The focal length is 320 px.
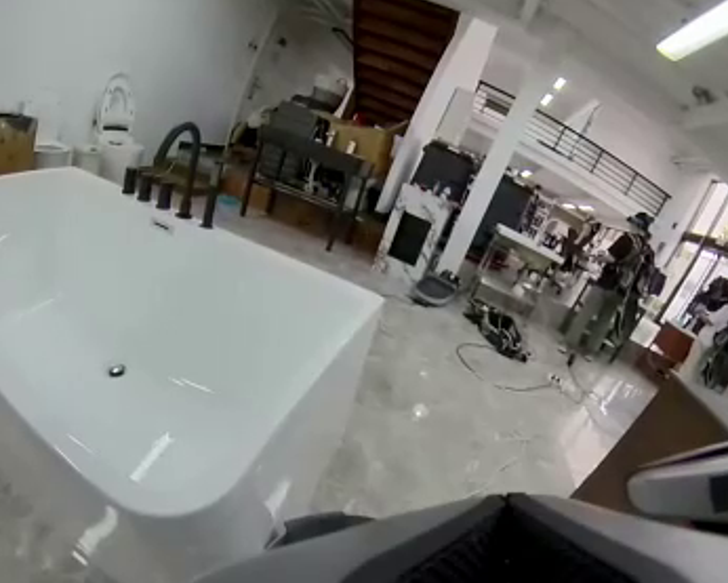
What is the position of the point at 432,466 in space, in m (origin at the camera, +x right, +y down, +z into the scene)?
(0.216, 0.643, 1.050)

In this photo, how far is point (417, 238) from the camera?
2.77 metres

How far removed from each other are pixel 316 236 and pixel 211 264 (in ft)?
7.75

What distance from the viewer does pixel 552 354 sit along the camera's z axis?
93.13 inches

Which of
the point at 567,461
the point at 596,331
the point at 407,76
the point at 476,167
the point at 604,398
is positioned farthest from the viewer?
the point at 407,76

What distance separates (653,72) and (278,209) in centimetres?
390.2

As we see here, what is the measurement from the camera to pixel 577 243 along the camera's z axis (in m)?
3.51

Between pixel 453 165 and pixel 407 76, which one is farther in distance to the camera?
pixel 407 76

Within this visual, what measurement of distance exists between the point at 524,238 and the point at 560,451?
2064 millimetres

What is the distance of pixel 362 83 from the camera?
4.52 meters

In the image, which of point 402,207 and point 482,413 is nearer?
point 482,413

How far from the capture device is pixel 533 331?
108.49 inches

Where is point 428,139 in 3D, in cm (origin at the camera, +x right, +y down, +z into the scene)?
(66.2, -183.4, 371.1)

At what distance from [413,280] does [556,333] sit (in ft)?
5.53

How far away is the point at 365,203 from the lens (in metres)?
3.64

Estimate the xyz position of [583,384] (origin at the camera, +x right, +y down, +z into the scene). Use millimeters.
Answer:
(1680, 711, 1988)

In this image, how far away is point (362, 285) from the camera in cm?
251.0

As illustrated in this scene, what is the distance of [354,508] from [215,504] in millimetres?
717

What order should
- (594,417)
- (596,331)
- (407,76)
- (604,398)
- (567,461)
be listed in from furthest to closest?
1. (407,76)
2. (596,331)
3. (604,398)
4. (594,417)
5. (567,461)

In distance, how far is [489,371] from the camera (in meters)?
1.81

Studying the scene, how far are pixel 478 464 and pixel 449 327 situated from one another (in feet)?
4.21

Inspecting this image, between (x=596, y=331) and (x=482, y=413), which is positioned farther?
(x=596, y=331)

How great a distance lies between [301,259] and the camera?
8.553 feet
